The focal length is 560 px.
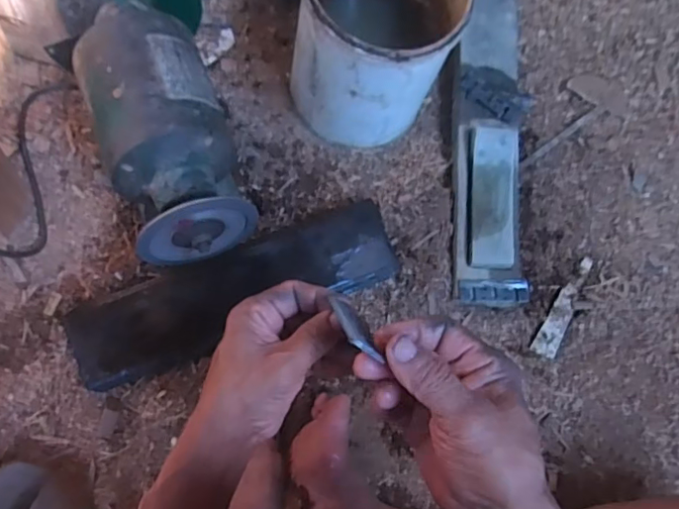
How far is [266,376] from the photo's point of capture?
1.175ft

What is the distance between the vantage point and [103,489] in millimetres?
583

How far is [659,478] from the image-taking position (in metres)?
0.640

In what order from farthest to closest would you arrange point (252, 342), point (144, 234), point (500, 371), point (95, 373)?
1. point (95, 373)
2. point (144, 234)
3. point (252, 342)
4. point (500, 371)

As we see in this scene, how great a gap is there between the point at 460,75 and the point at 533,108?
0.125m

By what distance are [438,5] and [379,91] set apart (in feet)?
0.489

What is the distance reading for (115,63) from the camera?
535 mm

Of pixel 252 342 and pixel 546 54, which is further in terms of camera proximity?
pixel 546 54

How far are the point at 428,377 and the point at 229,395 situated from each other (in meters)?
0.136

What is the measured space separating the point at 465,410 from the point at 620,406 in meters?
0.465

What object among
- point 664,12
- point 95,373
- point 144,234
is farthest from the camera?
point 664,12

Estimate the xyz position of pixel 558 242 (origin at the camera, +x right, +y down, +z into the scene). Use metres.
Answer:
(0.280, -0.008, 0.745)

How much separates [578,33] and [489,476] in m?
0.766

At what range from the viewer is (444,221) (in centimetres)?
71.5

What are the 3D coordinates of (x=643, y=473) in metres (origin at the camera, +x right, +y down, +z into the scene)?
(0.355, 0.261, 0.641)

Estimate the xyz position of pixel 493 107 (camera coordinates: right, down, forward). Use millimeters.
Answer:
(192, -177, 756)

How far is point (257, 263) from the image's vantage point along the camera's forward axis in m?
0.651

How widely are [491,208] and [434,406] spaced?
0.437 metres

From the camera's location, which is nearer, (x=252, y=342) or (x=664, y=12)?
(x=252, y=342)

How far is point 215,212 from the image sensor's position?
0.549 m

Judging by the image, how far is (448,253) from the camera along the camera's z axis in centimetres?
69.8

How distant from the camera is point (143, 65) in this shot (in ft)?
1.753
